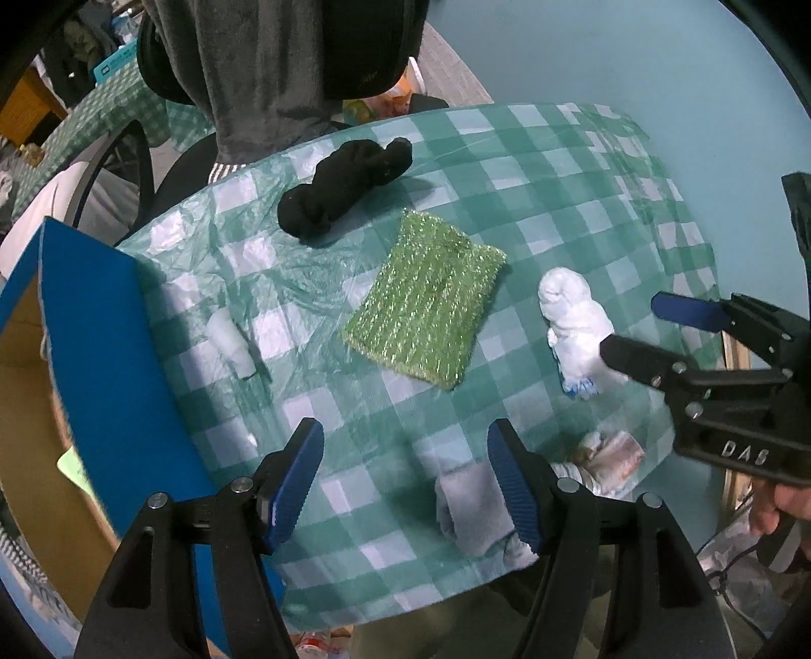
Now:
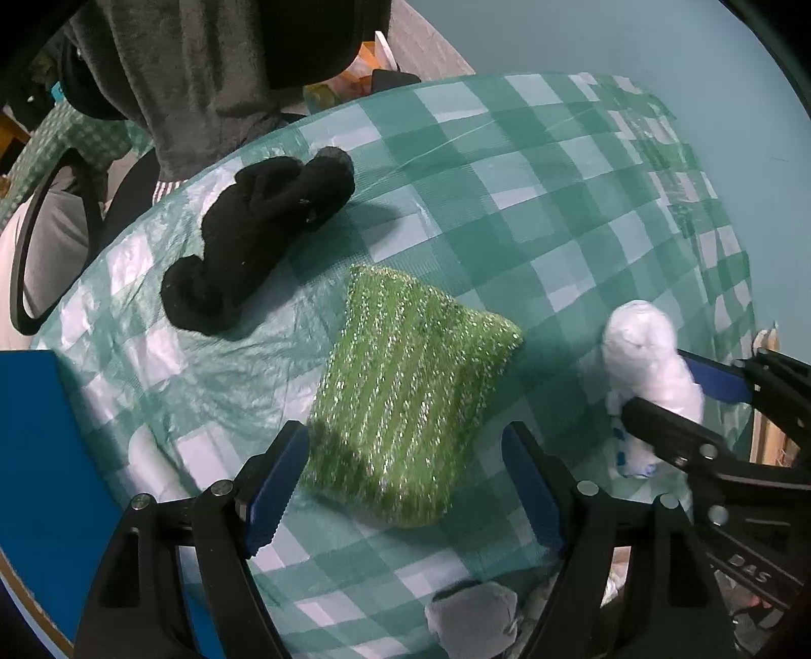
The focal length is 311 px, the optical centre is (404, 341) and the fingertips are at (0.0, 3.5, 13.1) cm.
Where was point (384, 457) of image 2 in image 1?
[417, 323]
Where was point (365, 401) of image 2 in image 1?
[407, 284]
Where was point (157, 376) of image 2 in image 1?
[249, 270]
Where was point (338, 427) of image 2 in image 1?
[388, 300]
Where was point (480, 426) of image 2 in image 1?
[483, 315]
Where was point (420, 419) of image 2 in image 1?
[442, 299]
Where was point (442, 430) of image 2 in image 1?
[456, 307]
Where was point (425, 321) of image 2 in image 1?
[447, 242]
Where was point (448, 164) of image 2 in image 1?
[465, 160]
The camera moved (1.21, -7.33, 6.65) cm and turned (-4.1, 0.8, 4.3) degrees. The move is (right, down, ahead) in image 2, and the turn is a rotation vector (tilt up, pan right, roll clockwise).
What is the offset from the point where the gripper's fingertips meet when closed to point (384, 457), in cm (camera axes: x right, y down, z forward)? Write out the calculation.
Match in image 1: (417, 323)
Lens distortion: small
With the camera's turn undone = (417, 323) rotated by (4.1, -0.8, -4.3) degrees = (410, 300)
Disparity in y = 300 - 457 = -157 px
Pixels from centre = 300 - 341 = -41 px
Depth = (focal length · move down - pixels from centre · move ahead) / disparity = (311 · (-7.33) - (-41) · 6.65) / (-157) = (-2279.63 - (-272.65)) / (-157) = -2006.98 / (-157) = 12.8 cm
Right of the camera ≈ -0.8 cm
Down from the camera ≈ 5.0 cm
From the fingertips = (right, down, depth) - fingertips = (-0.8, 5.0, 12.8) - (0.0, 3.5, 13.1) = (-0.8, 1.5, -0.3) cm
Between the fingers? maybe
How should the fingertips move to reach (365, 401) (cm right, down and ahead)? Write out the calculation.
Match in image 1: (407, 284)
Lens distortion: small
With the camera's turn undone = (407, 284) rotated by (4.1, -0.8, -4.3) degrees = (397, 261)
Disparity in y = 261 - 401 = -140 px
Pixels from centre = 261 - 341 = -80 px
Depth = (focal length · move down - pixels from centre · move ahead) / disparity = (311 · (-7.33) - (-80) · 6.65) / (-140) = (-2279.63 - (-532)) / (-140) = -1747.63 / (-140) = 12.5 cm
Right of the camera = (x - centre x) · depth / focal length = (365 - 404) · 12.5 / 311 = -1.6 cm
Down from the camera = (y - centre y) · depth / focal length = (401 - 341) · 12.5 / 311 = 2.4 cm
From the fingertips = (right, down, depth) - fingertips = (-1.6, 2.4, 12.5) - (0.0, 3.5, 13.1) = (-1.6, -1.1, -0.6) cm
Between the fingers? maybe
